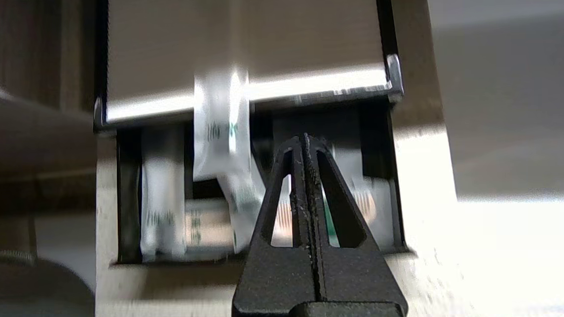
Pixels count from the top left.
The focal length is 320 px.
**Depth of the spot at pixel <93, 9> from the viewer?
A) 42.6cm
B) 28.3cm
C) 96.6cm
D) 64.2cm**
B)

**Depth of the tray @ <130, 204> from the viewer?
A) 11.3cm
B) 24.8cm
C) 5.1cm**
B)

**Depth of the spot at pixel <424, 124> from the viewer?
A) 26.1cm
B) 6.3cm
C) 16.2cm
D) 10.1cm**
A)

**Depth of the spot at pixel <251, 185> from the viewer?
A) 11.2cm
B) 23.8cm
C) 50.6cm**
B)

